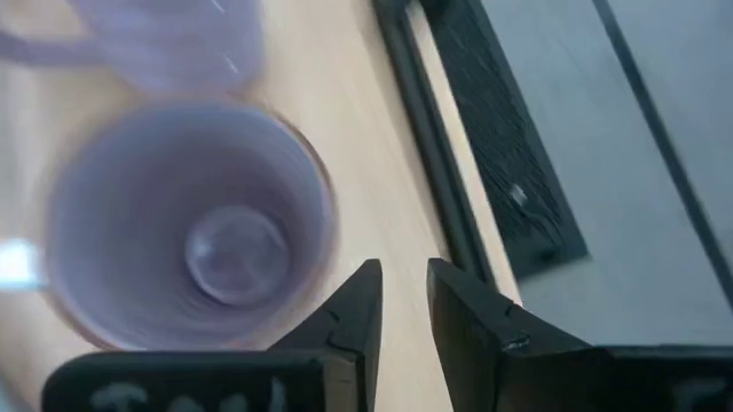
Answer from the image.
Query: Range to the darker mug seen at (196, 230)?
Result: I'd say 8.1 inches.
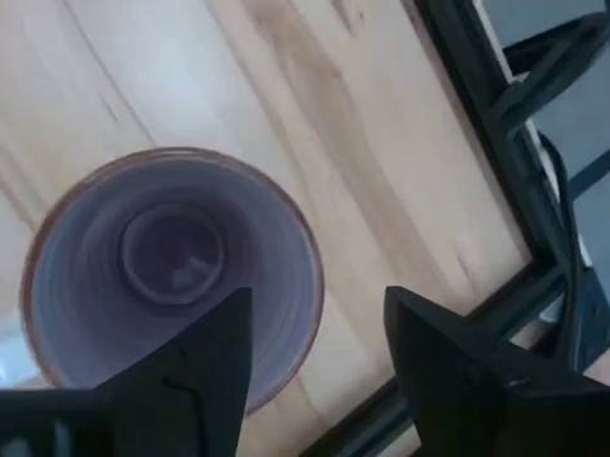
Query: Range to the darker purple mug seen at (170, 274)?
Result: I'd say 8.3 inches.
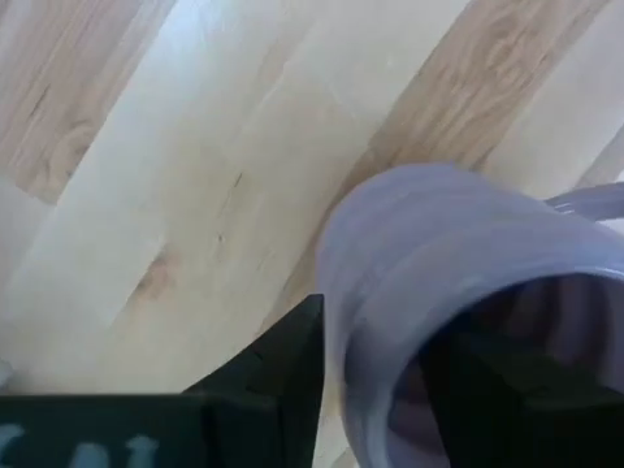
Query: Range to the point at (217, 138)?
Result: I'd say 6.3 inches.
